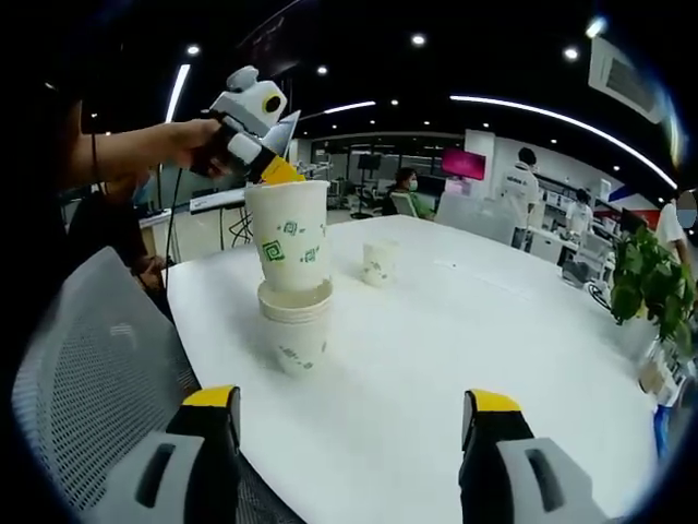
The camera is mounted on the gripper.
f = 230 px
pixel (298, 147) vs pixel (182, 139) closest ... pixel (182, 139)
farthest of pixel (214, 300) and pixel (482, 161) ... pixel (482, 161)
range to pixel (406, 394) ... 8.7 inches
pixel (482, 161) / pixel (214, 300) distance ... 128.2 inches
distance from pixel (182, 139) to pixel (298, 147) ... 228.6 inches
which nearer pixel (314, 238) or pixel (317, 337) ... pixel (314, 238)
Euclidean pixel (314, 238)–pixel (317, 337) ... 3.6 inches
